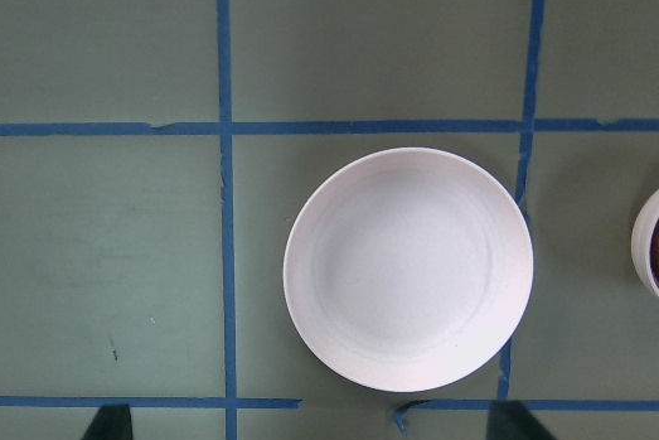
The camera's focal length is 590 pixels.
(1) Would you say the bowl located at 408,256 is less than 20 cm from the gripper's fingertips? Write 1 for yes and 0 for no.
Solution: 0
